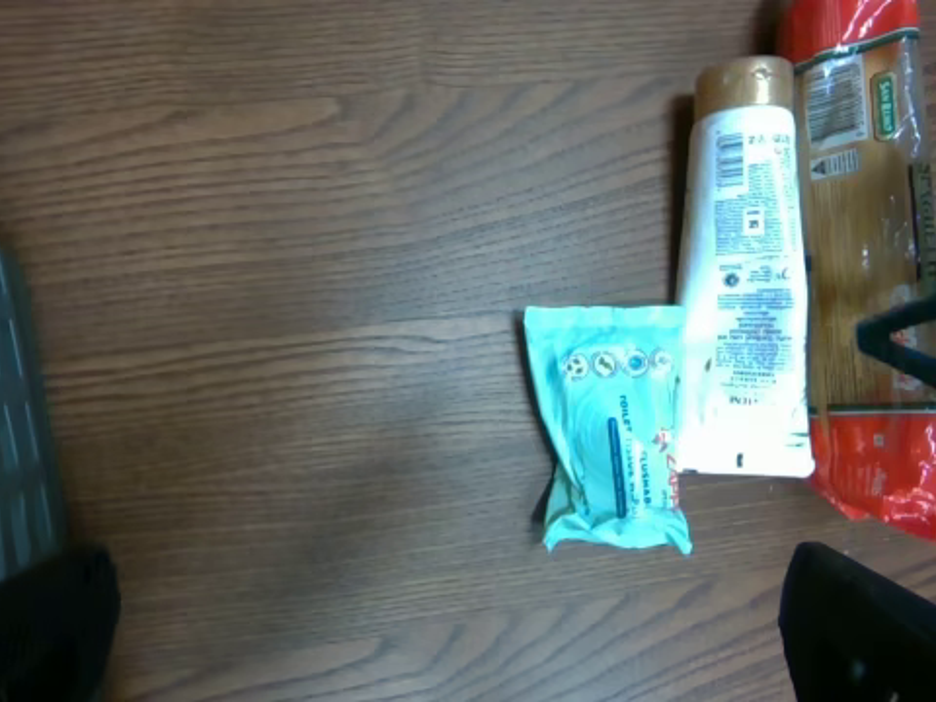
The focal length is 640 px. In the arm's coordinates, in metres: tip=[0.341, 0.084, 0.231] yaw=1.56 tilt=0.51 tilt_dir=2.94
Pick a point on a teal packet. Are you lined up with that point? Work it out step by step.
Teal packet: pixel (603, 350)
Going straight down, the gripper lands at: (387, 437)
Offset right in the picture ≈ 0.108 m
Offset up in the picture ≈ 0.047 m
Picture right, in the arm's axes = (cos(yaw), sin(yaw)) = (cos(1.56), sin(1.56)) = (0.011, 1.000)
Picture up, in the arm's axes = (-sin(yaw), cos(yaw)) = (-1.000, 0.011)
Move = offset right × picture right + offset up × picture up = 0.108 × (0.011, 1.000) + 0.047 × (-1.000, 0.011) = (-0.046, 0.109) m
New position = tip + move = (0.341, 0.084) + (-0.046, 0.109) = (0.295, 0.193) m
Distance to move = √((-0.046)² + 0.109²) = 0.118 m
Lined up (within 0.02 m)? 0.118 ≥ 0.02, so no
